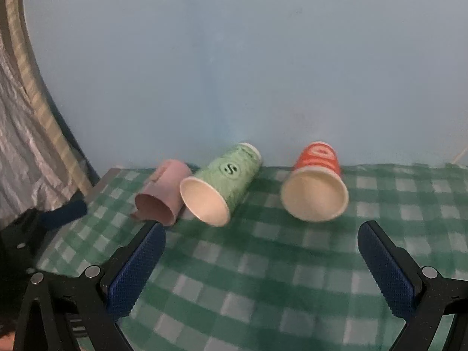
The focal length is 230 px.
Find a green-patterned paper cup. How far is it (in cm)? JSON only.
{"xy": [231, 171], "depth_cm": 32.4}
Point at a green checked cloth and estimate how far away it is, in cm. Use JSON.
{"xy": [268, 306], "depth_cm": 21.9}
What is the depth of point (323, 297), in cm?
21.6
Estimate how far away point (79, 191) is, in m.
0.523
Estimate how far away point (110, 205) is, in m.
0.401
